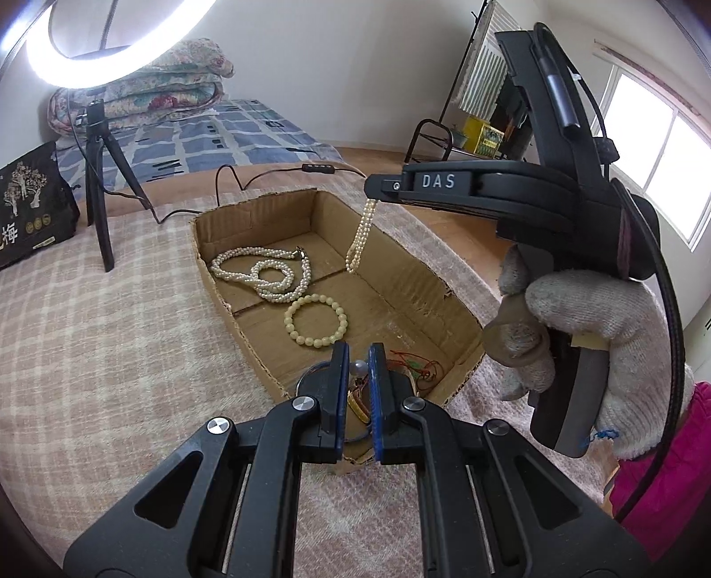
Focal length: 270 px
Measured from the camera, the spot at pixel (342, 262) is 32.1 cm away.
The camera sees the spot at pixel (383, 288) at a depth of 29.7 cm.
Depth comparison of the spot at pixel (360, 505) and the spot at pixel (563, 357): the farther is the spot at pixel (360, 505).
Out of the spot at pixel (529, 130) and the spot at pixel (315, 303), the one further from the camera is the spot at pixel (529, 130).
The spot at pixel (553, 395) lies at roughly 10.3 cm from the camera.
